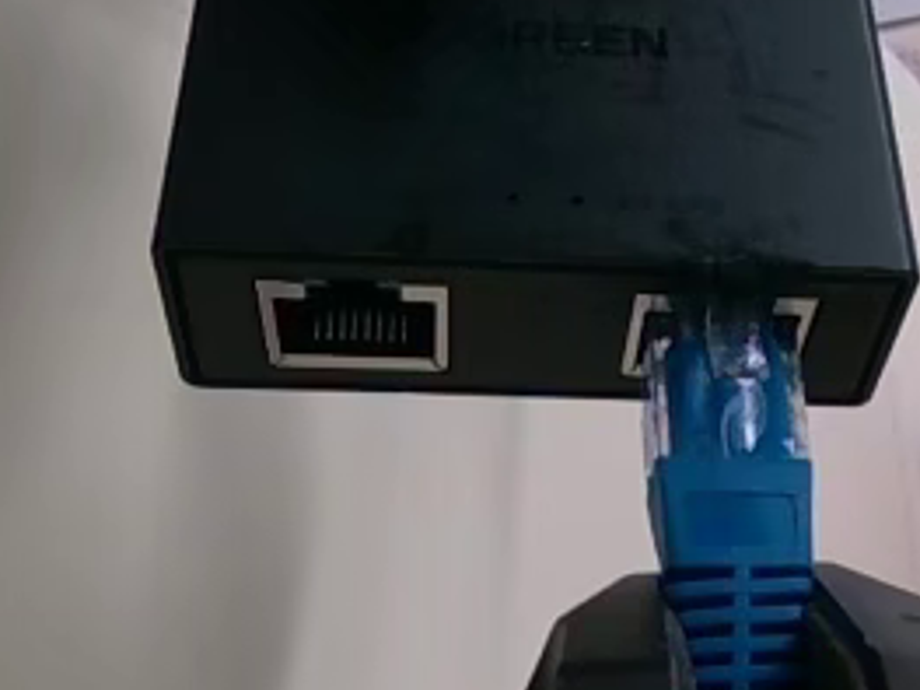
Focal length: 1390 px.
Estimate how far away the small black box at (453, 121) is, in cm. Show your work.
Physical span ~ 6.3 cm
Opposite edges: (176, 113), (890, 134)
Span in pixels = sqrt((890 - 176)**2 + (134 - 113)**2) = 714 px
Depth = focal length * physical span / span in pixels = 1390 * 6.3 / 714 = 12.3 cm
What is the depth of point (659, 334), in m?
0.120
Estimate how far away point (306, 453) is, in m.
0.251
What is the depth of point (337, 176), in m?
0.118
